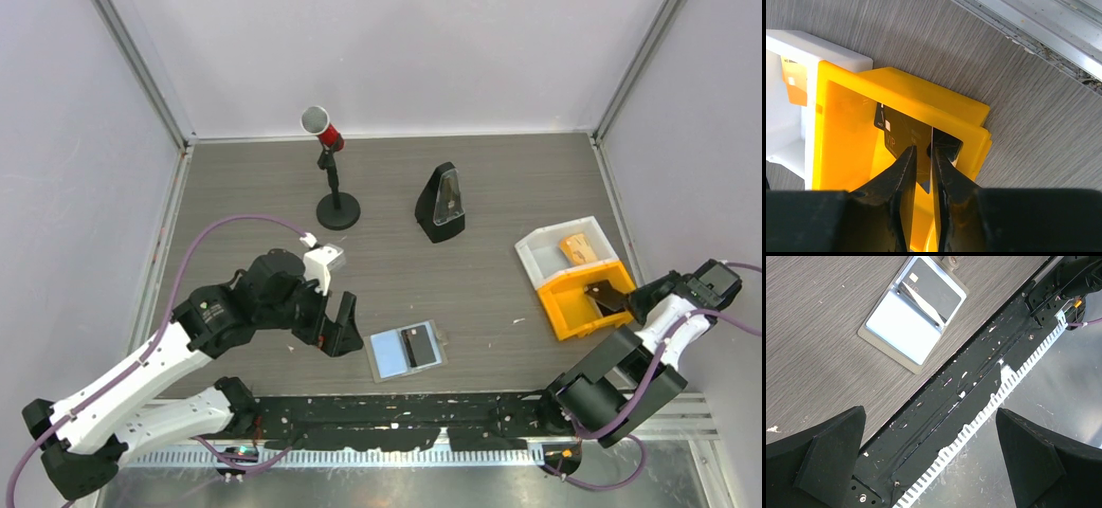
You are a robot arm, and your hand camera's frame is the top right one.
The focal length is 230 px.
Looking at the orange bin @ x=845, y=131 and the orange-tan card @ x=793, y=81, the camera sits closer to the orange bin.
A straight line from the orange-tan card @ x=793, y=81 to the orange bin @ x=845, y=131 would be 0.097 metres long.
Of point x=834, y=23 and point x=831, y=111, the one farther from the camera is point x=834, y=23.
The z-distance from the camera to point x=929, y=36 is 0.195 metres.
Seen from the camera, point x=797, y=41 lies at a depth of 0.184 metres.
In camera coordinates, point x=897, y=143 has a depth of 0.190 metres.
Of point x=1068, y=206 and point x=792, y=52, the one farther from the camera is point x=792, y=52.
